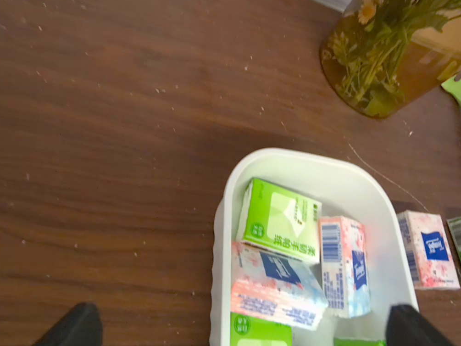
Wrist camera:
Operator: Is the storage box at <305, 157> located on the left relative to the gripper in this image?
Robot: No.
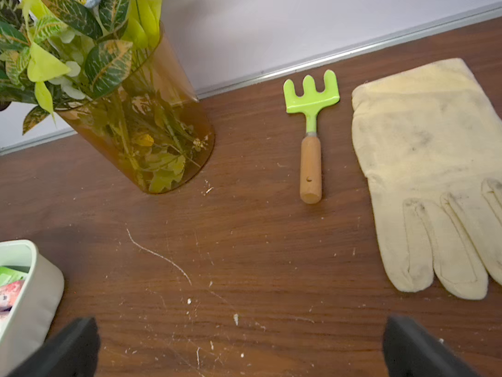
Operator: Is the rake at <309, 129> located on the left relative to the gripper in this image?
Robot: No.
